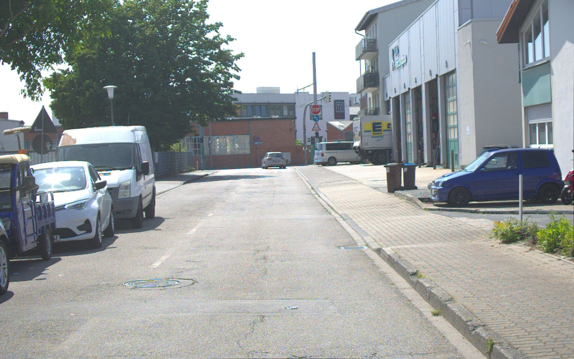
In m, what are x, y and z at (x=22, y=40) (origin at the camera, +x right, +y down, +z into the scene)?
(-7.76, -3.96, 30.23)

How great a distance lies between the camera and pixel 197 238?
63.3 feet

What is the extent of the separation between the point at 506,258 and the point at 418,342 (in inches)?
220

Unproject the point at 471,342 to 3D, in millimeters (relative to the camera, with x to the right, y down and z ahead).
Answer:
(1522, 1349, 8363)

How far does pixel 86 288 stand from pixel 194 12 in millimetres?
55529

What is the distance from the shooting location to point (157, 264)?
14860mm

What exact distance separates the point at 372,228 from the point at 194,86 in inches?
1767

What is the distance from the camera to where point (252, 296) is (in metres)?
11.2

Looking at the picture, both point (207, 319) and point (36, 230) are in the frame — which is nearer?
point (207, 319)

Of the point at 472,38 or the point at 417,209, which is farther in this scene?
the point at 472,38

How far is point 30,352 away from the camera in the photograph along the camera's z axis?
8.18 m

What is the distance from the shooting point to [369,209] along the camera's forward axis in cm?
2745

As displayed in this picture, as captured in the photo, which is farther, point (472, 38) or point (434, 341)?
point (472, 38)

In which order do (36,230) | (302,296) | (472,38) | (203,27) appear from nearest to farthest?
(302,296) → (36,230) → (472,38) → (203,27)

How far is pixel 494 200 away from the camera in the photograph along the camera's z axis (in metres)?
25.2

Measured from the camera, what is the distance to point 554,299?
966 cm

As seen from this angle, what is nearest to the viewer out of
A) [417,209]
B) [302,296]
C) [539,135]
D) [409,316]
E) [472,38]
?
[409,316]

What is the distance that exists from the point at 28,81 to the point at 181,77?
41922mm

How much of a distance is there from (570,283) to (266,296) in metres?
3.24

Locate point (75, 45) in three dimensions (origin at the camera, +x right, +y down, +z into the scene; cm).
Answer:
(-639, -393, 3119)

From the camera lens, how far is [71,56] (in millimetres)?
31220

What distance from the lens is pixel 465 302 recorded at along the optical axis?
9.73 m

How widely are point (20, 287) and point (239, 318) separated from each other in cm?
392
